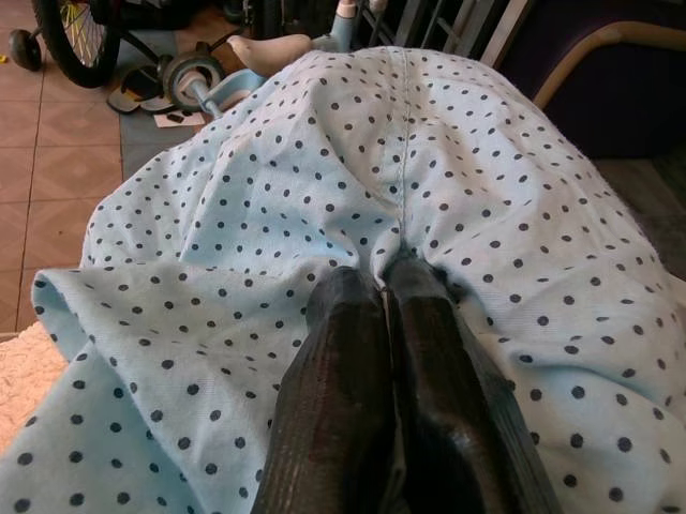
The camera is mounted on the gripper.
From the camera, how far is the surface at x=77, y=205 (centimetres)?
92.7
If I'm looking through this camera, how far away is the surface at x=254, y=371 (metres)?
0.087
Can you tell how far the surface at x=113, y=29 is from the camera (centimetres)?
97.9
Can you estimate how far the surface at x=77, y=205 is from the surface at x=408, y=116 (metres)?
0.986
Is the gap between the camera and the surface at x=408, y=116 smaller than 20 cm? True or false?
True.
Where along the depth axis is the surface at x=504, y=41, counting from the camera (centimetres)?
94.1
